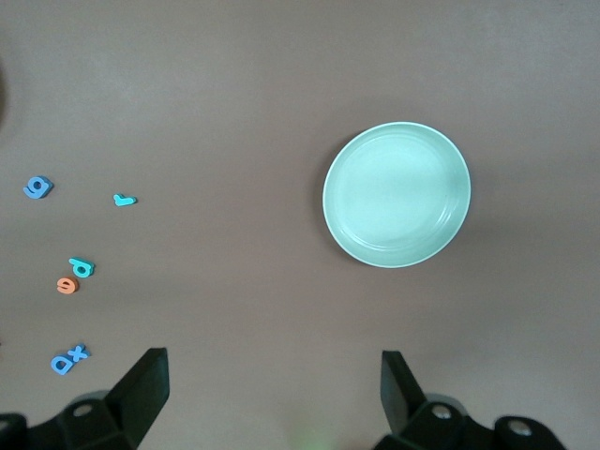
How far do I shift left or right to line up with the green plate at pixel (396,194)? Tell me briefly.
Estimate: 14.4 cm right.

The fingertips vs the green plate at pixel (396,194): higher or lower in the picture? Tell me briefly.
The fingertips are lower in the picture.

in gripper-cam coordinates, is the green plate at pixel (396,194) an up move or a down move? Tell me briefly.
Up, in its own frame.

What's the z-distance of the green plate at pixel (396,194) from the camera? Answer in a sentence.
Its depth is about 50.5 cm.

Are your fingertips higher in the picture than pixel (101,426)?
Yes.

